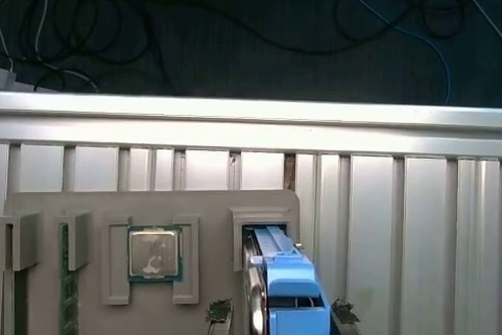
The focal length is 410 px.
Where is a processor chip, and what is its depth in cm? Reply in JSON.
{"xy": [154, 252], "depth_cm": 27.5}
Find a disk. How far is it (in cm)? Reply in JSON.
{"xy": [288, 327], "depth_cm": 13.7}
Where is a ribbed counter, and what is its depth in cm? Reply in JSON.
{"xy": [451, 247], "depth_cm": 30.0}
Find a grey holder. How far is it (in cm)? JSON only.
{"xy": [44, 208], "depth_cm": 28.6}
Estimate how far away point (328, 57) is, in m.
1.129
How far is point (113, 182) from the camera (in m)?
0.295
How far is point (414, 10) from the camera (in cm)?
113.8
